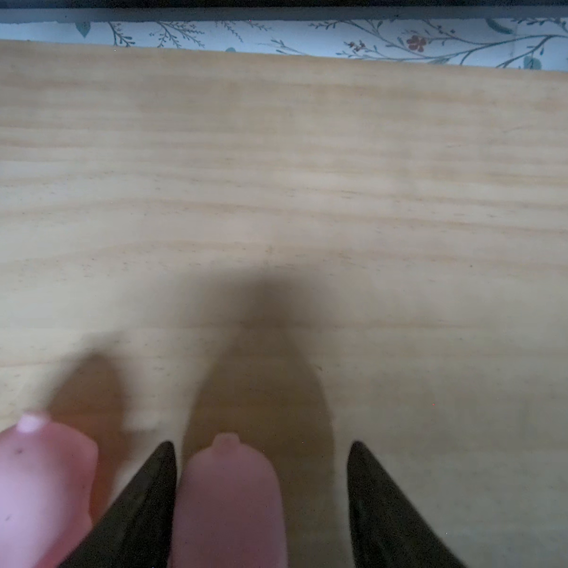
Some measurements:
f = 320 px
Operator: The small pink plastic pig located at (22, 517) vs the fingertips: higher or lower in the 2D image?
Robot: lower
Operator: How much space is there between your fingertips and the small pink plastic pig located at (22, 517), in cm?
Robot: 5.9 cm
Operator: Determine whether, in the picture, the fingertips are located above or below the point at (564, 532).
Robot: above
